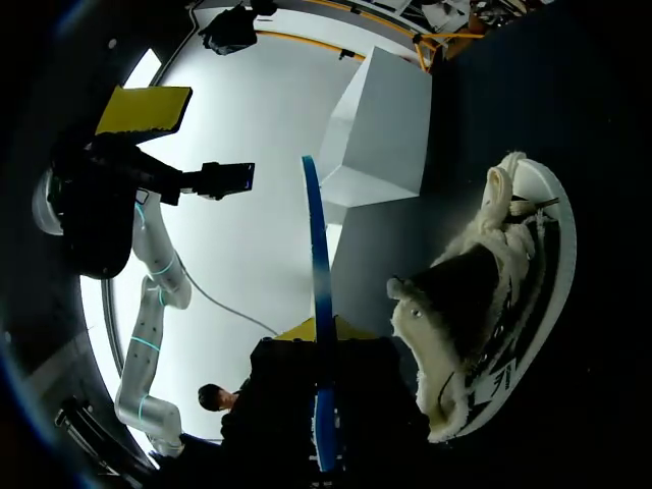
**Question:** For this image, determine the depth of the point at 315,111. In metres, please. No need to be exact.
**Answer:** Approximately 1.34 m.

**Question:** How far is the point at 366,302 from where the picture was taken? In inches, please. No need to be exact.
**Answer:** That's 17 in.

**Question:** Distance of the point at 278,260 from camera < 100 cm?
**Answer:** No

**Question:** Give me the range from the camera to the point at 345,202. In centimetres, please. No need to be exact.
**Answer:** It's roughly 59 cm from the lens.

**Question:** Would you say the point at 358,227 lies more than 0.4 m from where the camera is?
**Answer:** Yes

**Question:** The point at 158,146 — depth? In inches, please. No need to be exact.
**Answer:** 47 in from the camera.

